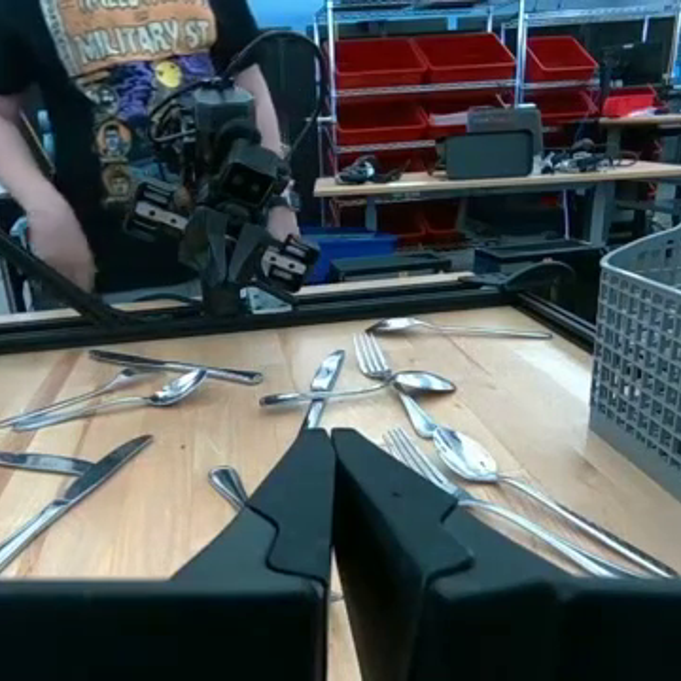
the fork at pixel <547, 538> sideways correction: Right by 147 millimeters.
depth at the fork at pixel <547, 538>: 345 millimeters.
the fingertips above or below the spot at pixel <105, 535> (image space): Above.
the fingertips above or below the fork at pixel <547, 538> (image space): Above.
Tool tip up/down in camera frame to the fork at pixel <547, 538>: Down.
